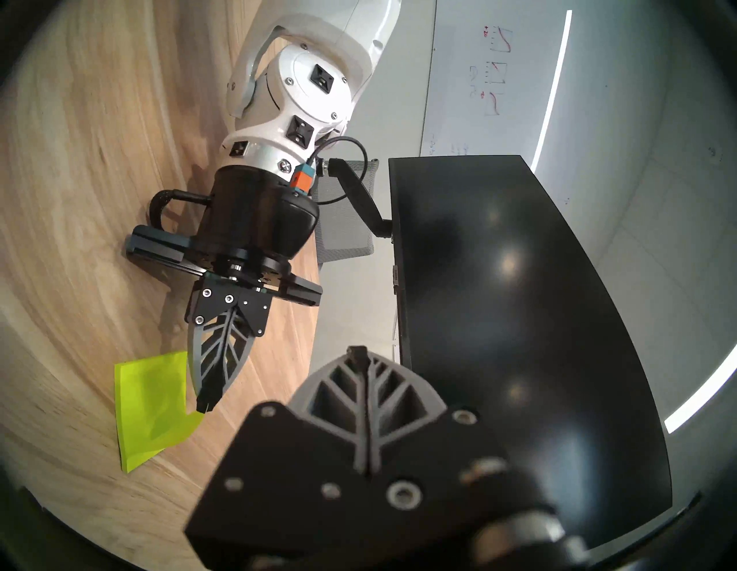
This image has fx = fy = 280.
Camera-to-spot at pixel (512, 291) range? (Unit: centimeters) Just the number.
43.2
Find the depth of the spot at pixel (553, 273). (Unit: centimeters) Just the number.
44.6
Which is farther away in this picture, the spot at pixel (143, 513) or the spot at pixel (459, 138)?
spot at pixel (459, 138)
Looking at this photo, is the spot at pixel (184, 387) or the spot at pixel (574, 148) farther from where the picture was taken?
spot at pixel (574, 148)
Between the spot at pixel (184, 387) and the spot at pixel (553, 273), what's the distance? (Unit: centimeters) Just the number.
53.5
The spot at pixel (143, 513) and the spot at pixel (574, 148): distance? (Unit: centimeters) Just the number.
247.2
